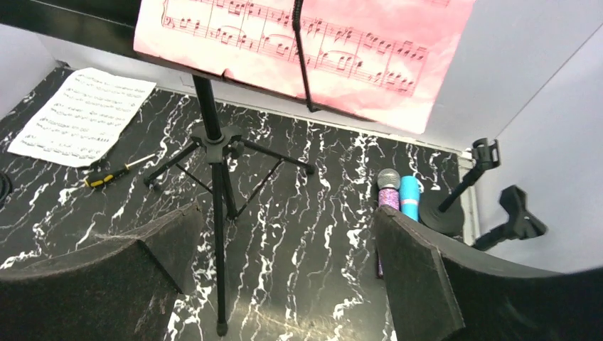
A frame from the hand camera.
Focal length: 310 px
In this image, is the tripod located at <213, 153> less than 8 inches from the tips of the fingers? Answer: No
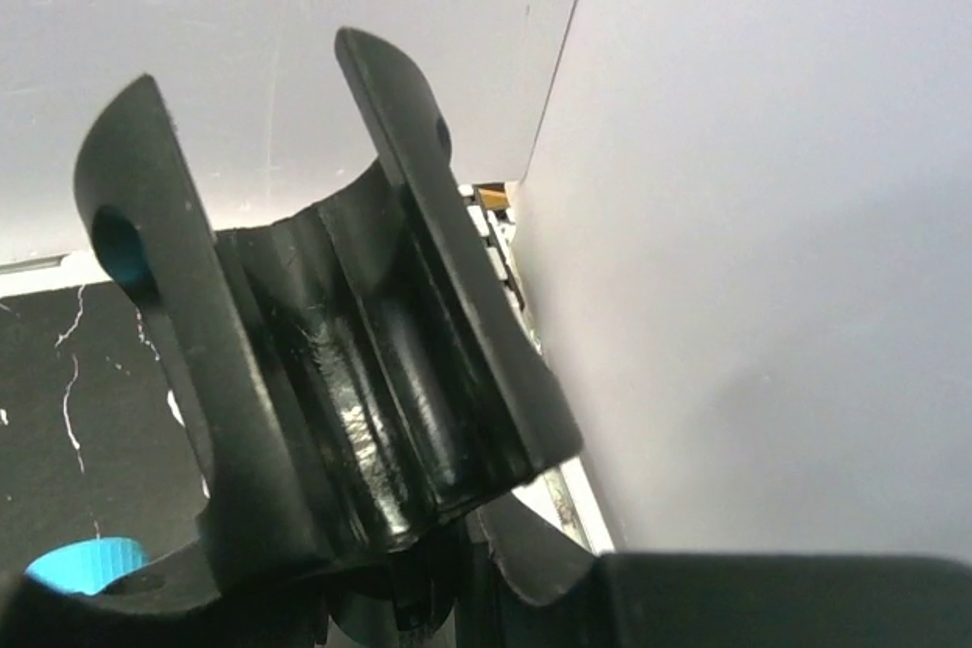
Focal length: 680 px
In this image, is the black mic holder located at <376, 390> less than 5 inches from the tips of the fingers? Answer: Yes
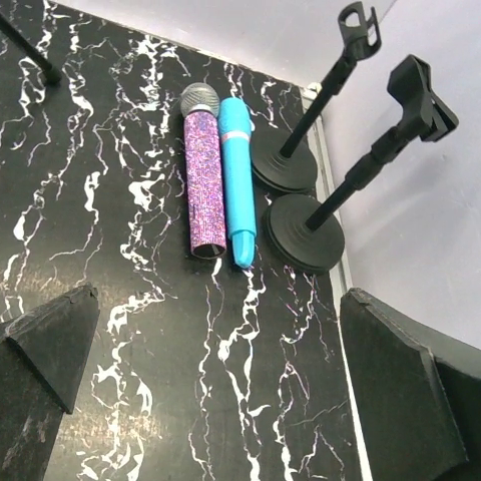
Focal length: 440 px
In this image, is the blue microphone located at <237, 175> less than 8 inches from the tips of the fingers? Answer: No
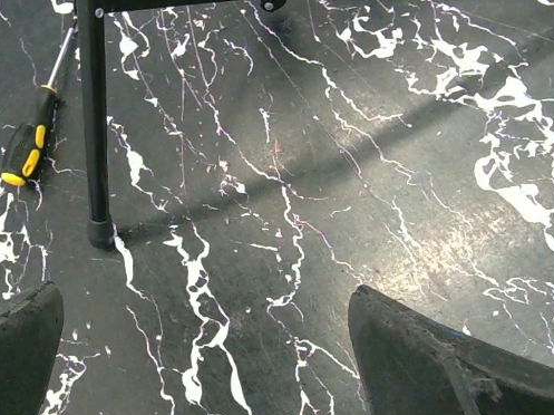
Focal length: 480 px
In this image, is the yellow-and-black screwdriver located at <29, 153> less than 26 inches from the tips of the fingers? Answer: Yes
